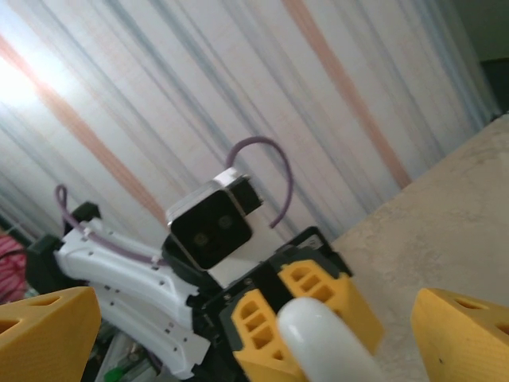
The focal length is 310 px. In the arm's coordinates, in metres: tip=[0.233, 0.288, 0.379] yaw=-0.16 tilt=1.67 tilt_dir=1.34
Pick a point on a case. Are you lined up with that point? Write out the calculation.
Case: pixel (321, 342)
Going straight down, the gripper lands at: (320, 376)
Offset right in the image ≈ 0.005 m
Offset up in the image ≈ 0.008 m
Image right, in the arm's axes = (cos(yaw), sin(yaw)) = (cos(-0.16), sin(-0.16)) = (0.987, -0.159)
Image up, in the arm's axes = (-sin(yaw), cos(yaw)) = (0.159, 0.987)
Move = offset right × image right + offset up × image up = 0.005 × (0.987, -0.159) + 0.008 × (0.159, 0.987) = (0.006, 0.007) m
Target = tip + move = (0.233, 0.288) + (0.006, 0.007) = (0.239, 0.295) m
Length of the move = √(0.006² + 0.007²) = 0.009 m
Lined up (within 0.02 m)? 0.009 < 0.02, so yes
